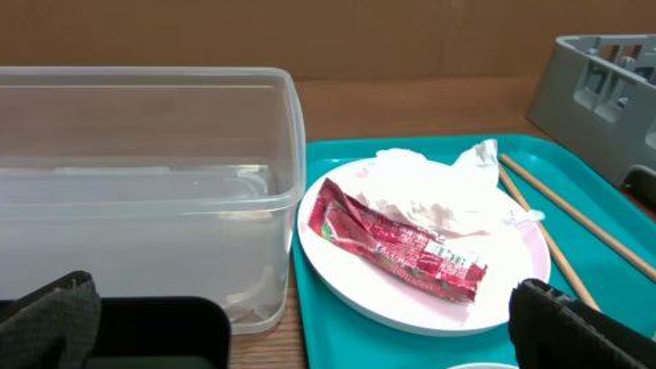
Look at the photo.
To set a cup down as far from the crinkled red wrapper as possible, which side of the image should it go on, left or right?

Left

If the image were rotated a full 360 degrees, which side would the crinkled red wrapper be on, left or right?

Right

